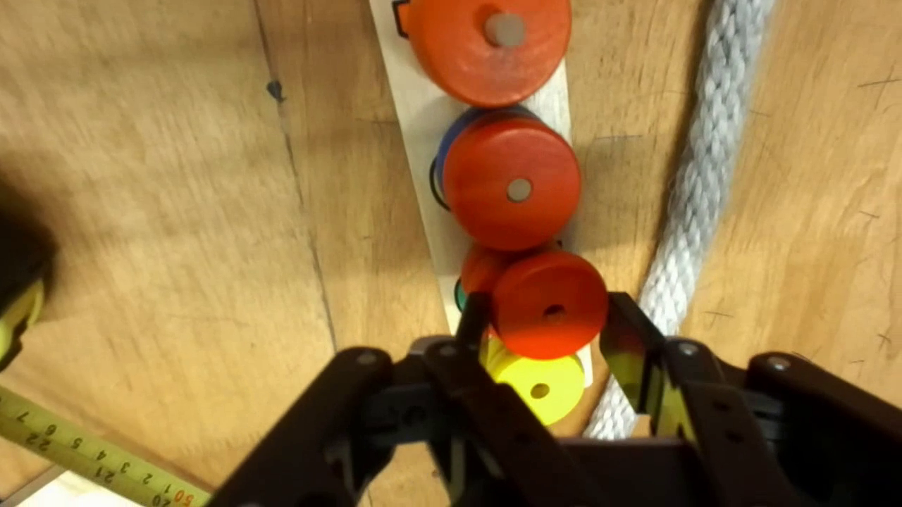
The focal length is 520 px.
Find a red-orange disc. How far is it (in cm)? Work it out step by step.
Position in the image: (490, 74)
Edges: (416, 54), (564, 54)
Apparent span = 564 − 416 = 148 px
True span ≈ 3.8 cm
Depth = focal length × true span ÷ apparent span = 520 × 3.8 ÷ 148 = 13.4 cm
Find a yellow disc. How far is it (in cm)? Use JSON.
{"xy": [546, 381], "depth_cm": 18.5}
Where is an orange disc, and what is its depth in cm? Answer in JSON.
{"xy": [550, 301], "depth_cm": 15.9}
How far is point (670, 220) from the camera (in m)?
0.196
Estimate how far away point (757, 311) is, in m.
0.234
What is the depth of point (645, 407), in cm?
13.7
